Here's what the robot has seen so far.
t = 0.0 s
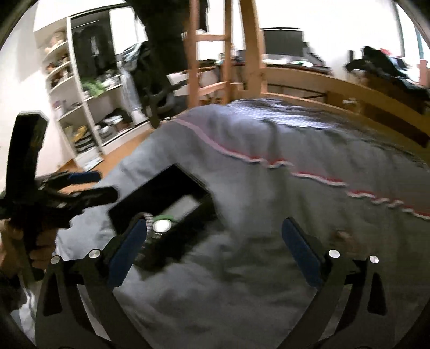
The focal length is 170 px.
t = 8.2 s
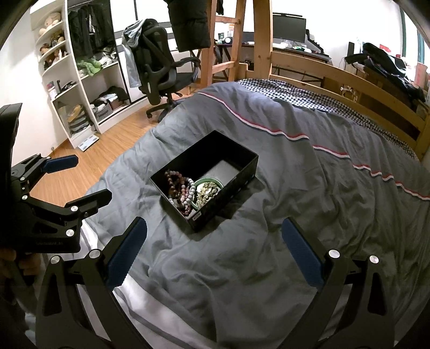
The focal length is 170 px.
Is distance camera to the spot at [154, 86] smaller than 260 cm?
Yes
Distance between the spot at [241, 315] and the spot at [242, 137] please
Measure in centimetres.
The 3D distance between the spot at [241, 315] and the spot at [242, 137] comes to 39.1 cm.
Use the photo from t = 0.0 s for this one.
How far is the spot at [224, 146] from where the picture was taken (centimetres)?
Looking through the camera, the spot at [224, 146] is about 43.3 cm away.
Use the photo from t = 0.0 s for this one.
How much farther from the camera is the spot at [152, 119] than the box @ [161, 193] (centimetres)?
The spot at [152, 119] is more remote from the camera than the box @ [161, 193] by 111.7 cm.
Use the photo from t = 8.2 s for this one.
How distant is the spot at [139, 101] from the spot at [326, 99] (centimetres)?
Between the spot at [326, 99] and the spot at [139, 101], the distance is 214.7 cm.
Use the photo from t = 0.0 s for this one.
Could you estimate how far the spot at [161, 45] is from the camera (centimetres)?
The range from the camera to the spot at [161, 45] is 40.0 cm.
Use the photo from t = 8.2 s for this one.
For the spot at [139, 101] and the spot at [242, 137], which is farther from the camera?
Of the spot at [139, 101] and the spot at [242, 137], the more remote from the camera is the spot at [139, 101].
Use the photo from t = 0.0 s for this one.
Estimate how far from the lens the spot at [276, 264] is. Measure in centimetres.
The camera sees the spot at [276, 264] at a depth of 21.6 cm.
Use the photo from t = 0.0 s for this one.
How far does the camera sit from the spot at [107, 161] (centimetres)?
The scene depth at the spot at [107, 161] is 165.8 cm.
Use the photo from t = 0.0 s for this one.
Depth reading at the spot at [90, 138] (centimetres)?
Measured from the camera, the spot at [90, 138] is 171.3 cm away.
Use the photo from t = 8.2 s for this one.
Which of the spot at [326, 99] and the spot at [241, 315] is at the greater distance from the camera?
As for the spot at [326, 99] and the spot at [241, 315], the farther away is the spot at [326, 99].
